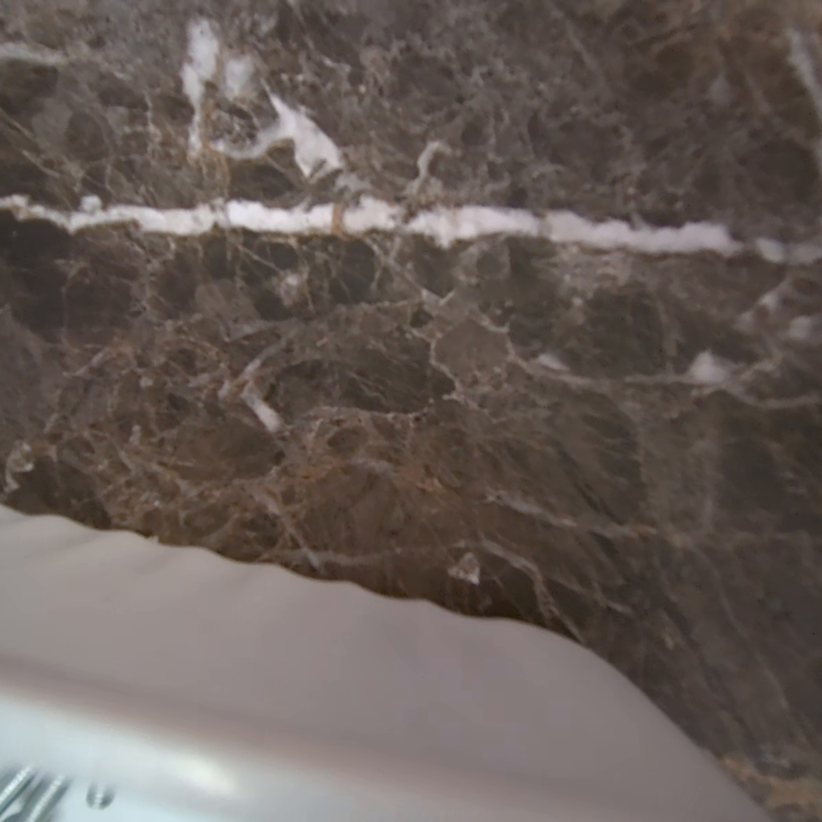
(1) Distance and direction, both horizontal and vertical, from the gripper's aim to the screw seen at (x=5, y=789)? Answer in centimetres.
Solution: left by 8.3 and down by 3.0
